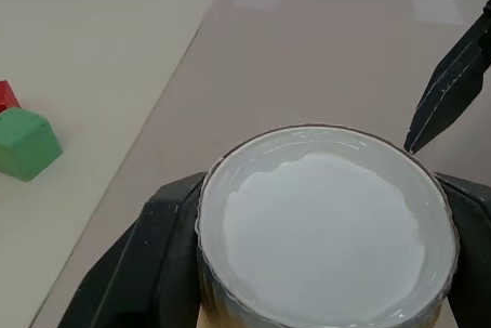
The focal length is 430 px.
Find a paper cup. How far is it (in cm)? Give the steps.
Pixel: (326, 228)
Endpoints: (200, 271), (453, 269)
Apparent size = sqrt((453 - 200)**2 + (271 - 269)**2) = 253 px
True size ~ 4.4 cm
Distance = focal length * true size / apparent size = 430 * 4.4 / 253 = 7.5 cm
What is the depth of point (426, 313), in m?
0.071
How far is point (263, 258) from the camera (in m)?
0.076
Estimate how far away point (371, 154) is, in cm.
9.5
